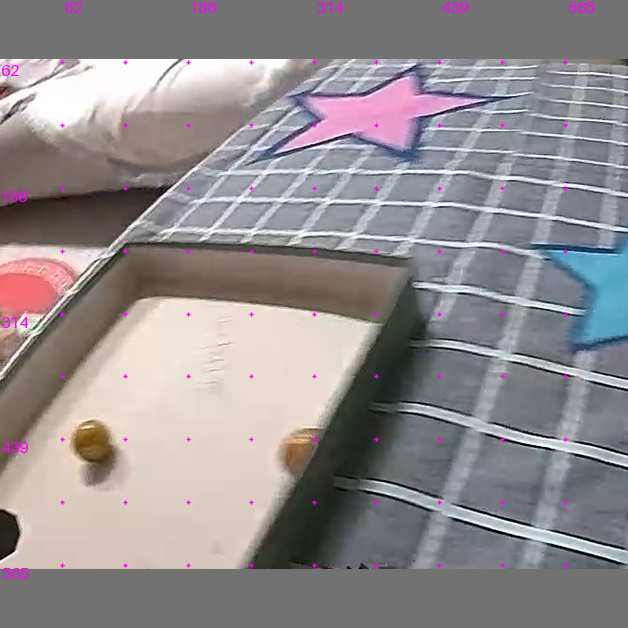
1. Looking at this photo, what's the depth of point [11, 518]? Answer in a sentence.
Point [11, 518] has a depth from the camera of 186 millimeters.
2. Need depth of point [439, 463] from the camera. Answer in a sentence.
The distance from the camera to point [439, 463] is 226 millimeters.
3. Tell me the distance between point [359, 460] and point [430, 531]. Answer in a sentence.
A straight line from point [359, 460] to point [430, 531] would be 46 millimeters long.
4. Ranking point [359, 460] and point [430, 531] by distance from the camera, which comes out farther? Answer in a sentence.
Of point [359, 460] and point [430, 531], the more distant from the viewpoint is point [359, 460].
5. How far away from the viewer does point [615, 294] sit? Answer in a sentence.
Looking through the camera, point [615, 294] is about 275 millimeters away.
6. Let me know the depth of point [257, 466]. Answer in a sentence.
Point [257, 466] is at a depth of 246 millimeters.
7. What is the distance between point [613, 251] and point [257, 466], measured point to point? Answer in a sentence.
Between point [613, 251] and point [257, 466], the distance is 234 millimeters.
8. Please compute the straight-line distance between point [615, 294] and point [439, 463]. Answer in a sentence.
From point [615, 294] to point [439, 463] it is 142 millimeters.
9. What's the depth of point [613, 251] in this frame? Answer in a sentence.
The z-distance from the camera to point [613, 251] is 301 millimeters.
